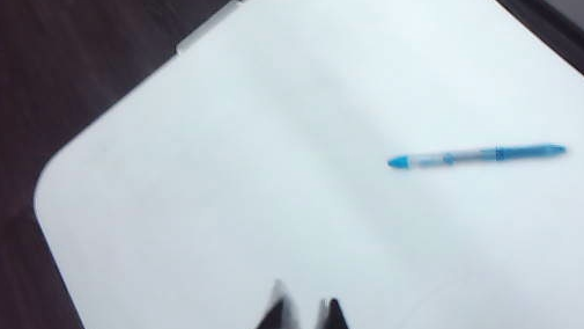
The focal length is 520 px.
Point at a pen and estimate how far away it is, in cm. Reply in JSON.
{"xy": [541, 151], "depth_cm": 40.7}
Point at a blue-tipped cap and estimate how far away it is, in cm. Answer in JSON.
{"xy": [400, 162], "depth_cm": 43.0}
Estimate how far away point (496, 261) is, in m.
0.38
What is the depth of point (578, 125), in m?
0.41
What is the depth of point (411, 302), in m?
0.39
